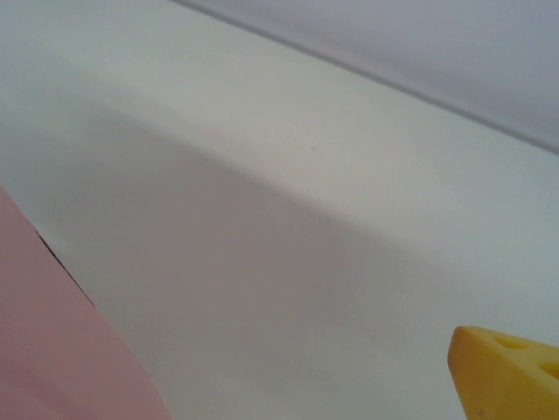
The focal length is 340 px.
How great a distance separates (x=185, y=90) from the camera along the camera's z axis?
0.404m

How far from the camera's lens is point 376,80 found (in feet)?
1.628

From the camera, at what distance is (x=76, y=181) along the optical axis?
0.311 m

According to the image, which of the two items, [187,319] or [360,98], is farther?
[360,98]

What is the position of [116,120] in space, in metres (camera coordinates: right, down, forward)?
(-0.176, -0.095, 0.362)

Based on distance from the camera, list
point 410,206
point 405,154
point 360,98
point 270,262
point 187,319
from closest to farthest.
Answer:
1. point 187,319
2. point 270,262
3. point 410,206
4. point 405,154
5. point 360,98

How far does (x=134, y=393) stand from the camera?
0.216 meters

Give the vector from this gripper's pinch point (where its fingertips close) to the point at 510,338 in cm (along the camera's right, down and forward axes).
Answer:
(5.6, -0.4, -0.9)

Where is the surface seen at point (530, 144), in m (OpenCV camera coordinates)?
(0.309, -0.080, 0.418)

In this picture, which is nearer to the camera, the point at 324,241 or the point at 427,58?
the point at 324,241

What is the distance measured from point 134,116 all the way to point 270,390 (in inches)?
11.93

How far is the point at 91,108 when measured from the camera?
0.368 meters

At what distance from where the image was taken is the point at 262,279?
10.88 inches

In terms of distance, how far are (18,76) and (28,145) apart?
0.388 feet

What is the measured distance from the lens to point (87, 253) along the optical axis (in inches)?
10.70

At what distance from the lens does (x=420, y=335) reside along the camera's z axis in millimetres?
264

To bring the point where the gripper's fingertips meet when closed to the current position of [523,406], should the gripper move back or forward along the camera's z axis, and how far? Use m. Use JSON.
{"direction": "back", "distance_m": 0.026}

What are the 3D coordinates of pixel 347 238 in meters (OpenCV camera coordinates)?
(0.060, 0.026, 0.308)

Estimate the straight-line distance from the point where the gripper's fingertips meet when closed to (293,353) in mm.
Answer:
167

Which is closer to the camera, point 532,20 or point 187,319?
point 187,319

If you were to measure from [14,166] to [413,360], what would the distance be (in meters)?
0.382

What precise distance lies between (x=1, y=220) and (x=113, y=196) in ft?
0.285

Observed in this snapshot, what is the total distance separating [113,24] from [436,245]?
19.75 inches

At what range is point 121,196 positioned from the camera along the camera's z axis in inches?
12.08

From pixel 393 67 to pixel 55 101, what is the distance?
1.412 ft

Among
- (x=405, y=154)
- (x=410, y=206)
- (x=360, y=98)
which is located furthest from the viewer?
(x=360, y=98)

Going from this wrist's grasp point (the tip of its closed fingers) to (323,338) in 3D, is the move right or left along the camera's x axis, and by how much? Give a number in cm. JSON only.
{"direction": "right", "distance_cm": 3.1}
